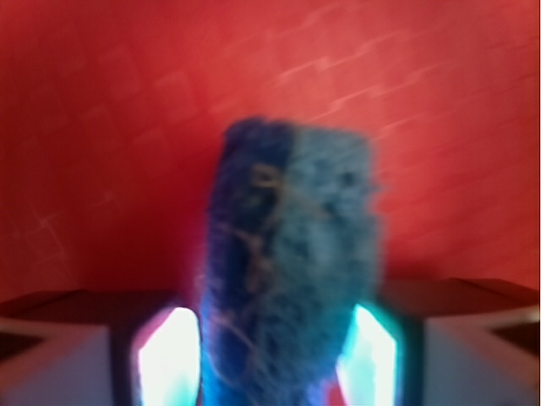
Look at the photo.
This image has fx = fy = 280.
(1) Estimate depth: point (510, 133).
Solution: 68 mm
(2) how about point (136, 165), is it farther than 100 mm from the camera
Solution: no
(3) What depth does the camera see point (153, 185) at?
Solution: 65 mm
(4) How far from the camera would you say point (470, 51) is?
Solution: 62 mm
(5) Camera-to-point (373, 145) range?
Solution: 66 mm
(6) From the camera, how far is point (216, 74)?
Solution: 60 mm
